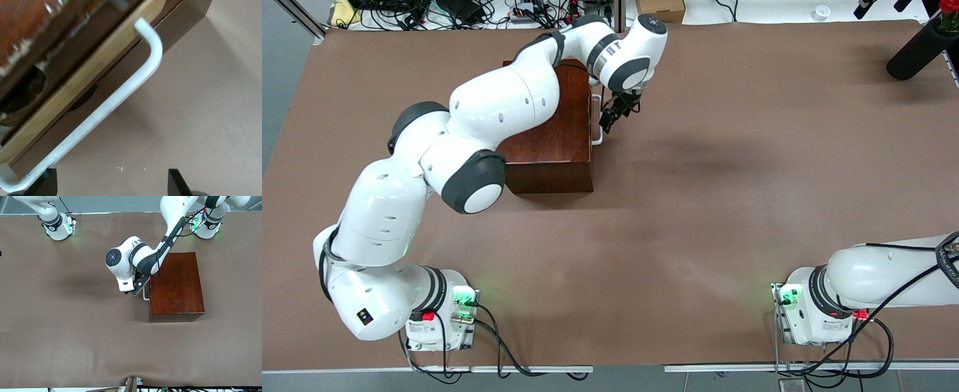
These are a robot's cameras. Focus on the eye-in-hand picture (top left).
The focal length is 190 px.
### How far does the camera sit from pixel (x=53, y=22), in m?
0.079 metres

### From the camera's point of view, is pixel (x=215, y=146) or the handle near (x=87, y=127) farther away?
pixel (x=215, y=146)

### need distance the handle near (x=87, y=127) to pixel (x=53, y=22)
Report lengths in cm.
6.5 centimetres

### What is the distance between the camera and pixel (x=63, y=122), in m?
0.186 metres

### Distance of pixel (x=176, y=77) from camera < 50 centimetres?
yes

